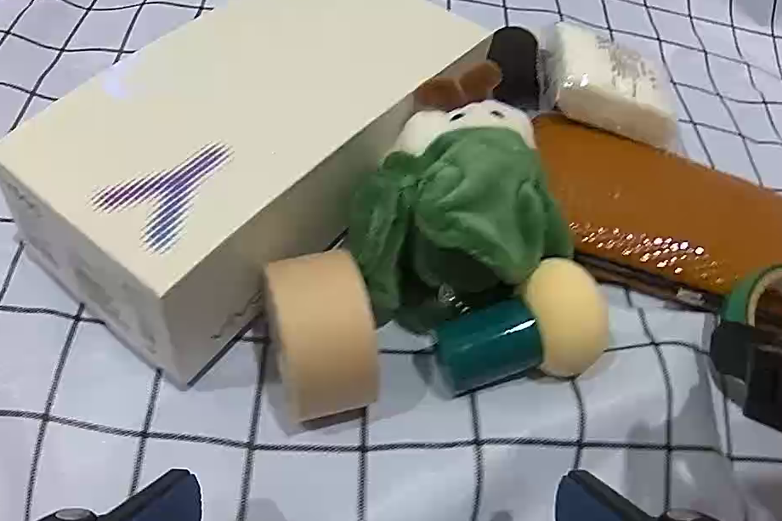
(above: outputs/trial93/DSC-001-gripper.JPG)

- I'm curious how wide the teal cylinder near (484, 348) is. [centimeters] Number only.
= 3.3
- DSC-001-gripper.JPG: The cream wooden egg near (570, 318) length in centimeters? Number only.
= 3.8
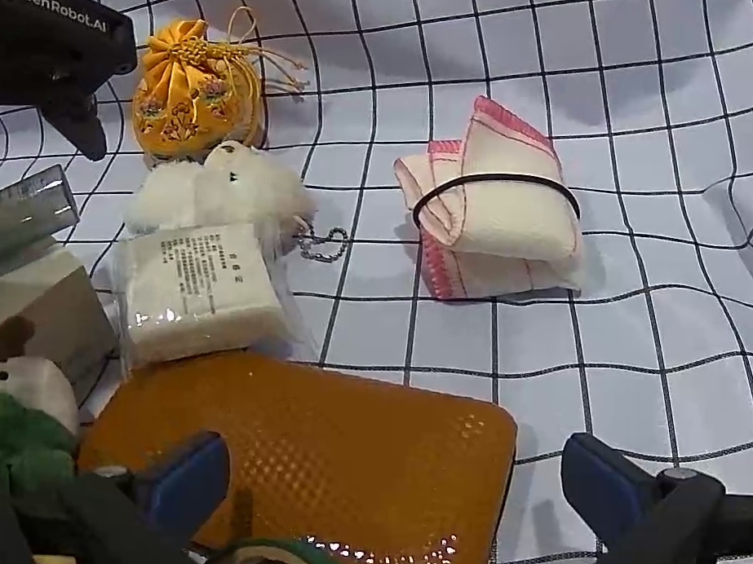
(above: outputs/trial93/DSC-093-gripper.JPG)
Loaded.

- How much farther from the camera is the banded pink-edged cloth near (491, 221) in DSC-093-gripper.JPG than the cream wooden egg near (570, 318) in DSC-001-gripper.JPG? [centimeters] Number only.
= 4.5
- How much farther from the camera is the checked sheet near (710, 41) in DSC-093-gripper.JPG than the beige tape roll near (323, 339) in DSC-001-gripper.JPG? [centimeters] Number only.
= 12.4
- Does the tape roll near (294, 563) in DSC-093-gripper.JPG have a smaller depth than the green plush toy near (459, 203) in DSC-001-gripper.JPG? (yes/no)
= Yes.
